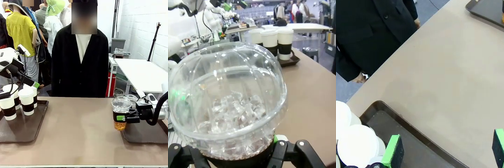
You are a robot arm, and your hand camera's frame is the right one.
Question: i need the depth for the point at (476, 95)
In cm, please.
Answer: Estimated at 47.9 cm.

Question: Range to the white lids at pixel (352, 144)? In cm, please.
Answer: Somewhere near 30.0 cm.

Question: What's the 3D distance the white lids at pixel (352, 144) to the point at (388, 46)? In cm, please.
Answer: Roughly 46.4 cm.

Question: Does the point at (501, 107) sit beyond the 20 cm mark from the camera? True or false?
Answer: True.

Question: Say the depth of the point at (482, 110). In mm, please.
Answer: It's 456 mm away.

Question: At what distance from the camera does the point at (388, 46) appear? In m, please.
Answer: It's roughly 0.673 m from the lens.

